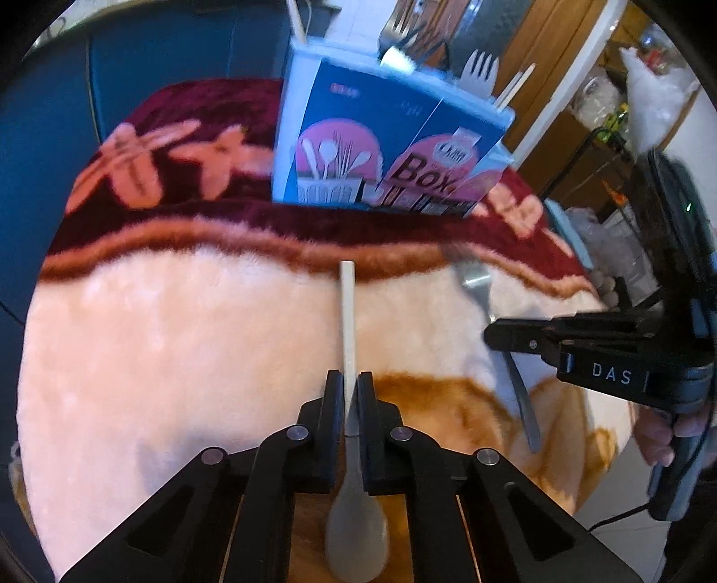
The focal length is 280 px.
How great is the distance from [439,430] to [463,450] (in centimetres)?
2.0

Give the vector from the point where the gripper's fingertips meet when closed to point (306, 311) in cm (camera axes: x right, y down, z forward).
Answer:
(-2.4, -3.3, 1.5)

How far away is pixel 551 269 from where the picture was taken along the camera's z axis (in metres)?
0.25

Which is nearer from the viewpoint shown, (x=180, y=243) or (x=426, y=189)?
(x=180, y=243)

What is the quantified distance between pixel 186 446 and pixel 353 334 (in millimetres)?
100

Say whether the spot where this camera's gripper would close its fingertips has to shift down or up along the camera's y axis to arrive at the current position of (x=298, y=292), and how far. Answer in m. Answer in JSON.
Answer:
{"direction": "up", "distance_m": 0.043}

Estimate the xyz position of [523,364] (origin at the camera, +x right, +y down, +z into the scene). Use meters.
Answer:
(0.124, 0.042, 0.171)

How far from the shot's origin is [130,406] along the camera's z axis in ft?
0.31

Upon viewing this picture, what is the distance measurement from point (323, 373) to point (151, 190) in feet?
0.66

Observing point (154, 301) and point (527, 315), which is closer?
point (154, 301)

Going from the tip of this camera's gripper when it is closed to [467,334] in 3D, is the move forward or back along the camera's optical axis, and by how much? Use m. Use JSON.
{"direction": "forward", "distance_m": 0.037}

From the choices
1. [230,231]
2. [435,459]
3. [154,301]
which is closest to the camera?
[435,459]

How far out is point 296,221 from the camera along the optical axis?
174 millimetres

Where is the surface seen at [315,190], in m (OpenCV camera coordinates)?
(-0.025, -0.079, 0.176)

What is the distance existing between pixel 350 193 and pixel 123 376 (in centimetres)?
18.0

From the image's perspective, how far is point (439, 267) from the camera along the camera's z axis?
0.615 feet

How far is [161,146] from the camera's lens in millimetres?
180

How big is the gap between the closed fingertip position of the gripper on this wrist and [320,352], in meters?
0.02

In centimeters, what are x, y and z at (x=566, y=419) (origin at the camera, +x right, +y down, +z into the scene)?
(17.1, 8.9, 15.8)

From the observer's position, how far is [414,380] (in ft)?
0.47

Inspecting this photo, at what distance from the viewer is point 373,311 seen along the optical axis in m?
0.16

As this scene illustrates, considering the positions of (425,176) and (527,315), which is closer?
(425,176)

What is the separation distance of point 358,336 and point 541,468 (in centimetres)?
16.0

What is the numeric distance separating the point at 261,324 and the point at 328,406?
0.06 metres

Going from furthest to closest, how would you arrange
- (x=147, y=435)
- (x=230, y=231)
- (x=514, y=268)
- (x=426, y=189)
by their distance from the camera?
1. (x=514, y=268)
2. (x=426, y=189)
3. (x=230, y=231)
4. (x=147, y=435)

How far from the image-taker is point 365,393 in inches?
4.13

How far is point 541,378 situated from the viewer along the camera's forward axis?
0.557 feet
